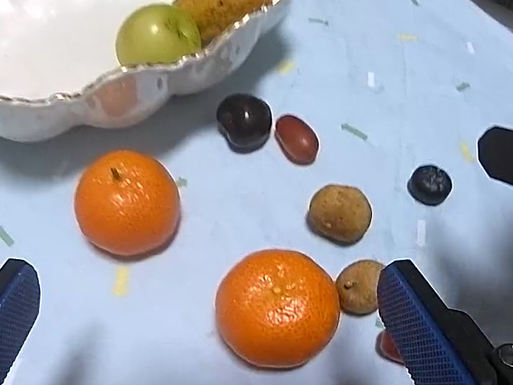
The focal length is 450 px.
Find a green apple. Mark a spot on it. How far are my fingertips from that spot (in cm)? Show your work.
Where the fingertips would meet: at (207, 255), depth ≈ 13.1 cm
Green apple: at (157, 34), depth ≈ 22.8 cm
Ahead = object depth − fingertip depth = 22.8 − 13.1 = 9.7 cm
Right of the fingertips ≈ -2.6 cm
Down from the fingertips ≈ -9.0 cm
Straight-line distance = √(ahead² + right² + down²) = √(9.7² + (-2.6)² + (-9.0)²) = 13.5 cm
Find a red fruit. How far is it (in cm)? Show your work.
Location: (297, 139)
Edges: (284, 114), (309, 164)
Span in pixels = √((309 − 284)² + (164 − 114)²) = 56 px
Real span ≈ 2.9 cm
Depth = focal length × real span / span in pixels = 450 × 2.9 / 56 = 23.3 cm
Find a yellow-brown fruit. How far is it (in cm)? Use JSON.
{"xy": [224, 0], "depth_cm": 24.6}
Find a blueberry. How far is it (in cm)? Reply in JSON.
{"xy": [430, 186], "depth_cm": 19.2}
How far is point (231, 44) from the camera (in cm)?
19.9
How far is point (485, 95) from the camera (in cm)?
24.3
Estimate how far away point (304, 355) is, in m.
0.138
